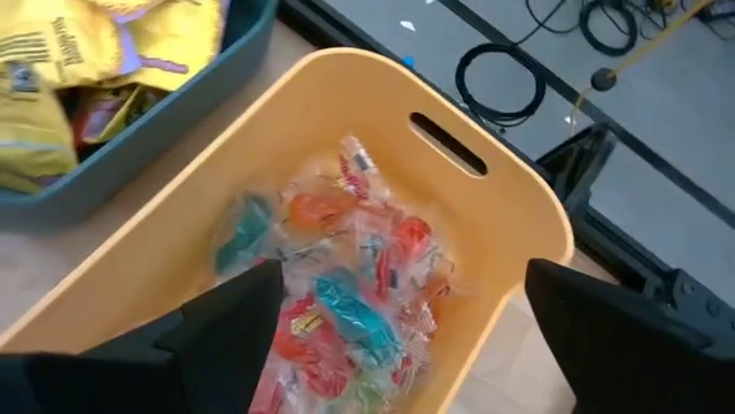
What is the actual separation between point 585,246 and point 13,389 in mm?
280

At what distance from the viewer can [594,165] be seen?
0.231m

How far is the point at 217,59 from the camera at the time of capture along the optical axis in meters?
0.175

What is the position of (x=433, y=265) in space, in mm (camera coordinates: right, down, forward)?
(35, 30, 207)

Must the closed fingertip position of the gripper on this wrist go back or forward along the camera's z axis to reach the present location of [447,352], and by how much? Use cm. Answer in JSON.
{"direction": "forward", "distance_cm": 6.8}

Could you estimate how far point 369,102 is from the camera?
0.183 m

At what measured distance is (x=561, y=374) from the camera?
0.226m

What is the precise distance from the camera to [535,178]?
6.48 inches

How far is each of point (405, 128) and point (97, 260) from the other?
0.138 meters

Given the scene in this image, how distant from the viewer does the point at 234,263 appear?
163 mm

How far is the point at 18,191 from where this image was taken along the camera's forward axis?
180 mm

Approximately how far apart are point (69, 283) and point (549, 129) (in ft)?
4.809

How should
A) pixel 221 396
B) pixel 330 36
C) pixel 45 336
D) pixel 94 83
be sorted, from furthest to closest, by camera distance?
1. pixel 330 36
2. pixel 94 83
3. pixel 45 336
4. pixel 221 396

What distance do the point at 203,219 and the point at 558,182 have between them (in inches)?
8.40

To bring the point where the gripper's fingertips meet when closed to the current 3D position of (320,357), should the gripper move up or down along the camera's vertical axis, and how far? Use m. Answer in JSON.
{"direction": "down", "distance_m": 0.046}

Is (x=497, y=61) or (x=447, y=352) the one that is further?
(x=497, y=61)

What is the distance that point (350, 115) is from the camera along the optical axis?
7.54 inches

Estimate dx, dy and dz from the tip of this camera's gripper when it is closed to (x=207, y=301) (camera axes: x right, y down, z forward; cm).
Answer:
(-4.4, 0.0, -3.4)

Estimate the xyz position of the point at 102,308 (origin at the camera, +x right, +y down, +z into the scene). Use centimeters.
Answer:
(-9.7, 3.6, 13.3)

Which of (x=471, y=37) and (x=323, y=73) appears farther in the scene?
(x=471, y=37)

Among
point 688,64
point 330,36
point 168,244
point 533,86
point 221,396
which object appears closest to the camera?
point 221,396

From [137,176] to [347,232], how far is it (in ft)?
0.391

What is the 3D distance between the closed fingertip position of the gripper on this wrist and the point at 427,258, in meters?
0.100

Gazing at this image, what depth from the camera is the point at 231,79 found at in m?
0.203

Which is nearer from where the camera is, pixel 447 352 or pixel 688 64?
pixel 447 352

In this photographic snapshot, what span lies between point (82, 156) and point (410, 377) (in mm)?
198

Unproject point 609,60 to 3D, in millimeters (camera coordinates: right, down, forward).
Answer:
(989, -621, 1522)
